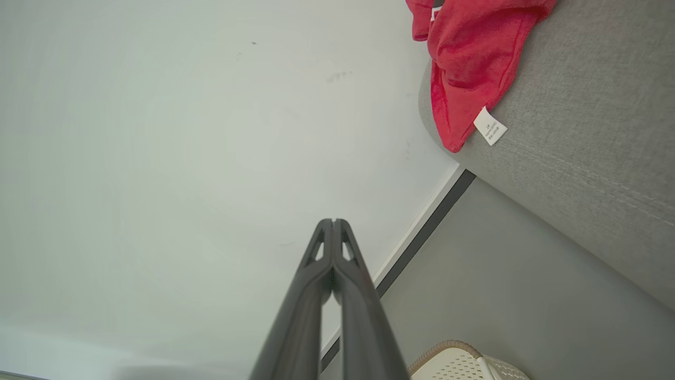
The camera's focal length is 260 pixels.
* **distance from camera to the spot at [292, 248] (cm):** 70
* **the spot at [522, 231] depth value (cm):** 51
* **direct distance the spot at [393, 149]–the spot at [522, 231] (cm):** 32
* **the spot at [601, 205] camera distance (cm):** 16
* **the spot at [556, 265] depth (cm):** 43
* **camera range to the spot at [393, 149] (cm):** 60
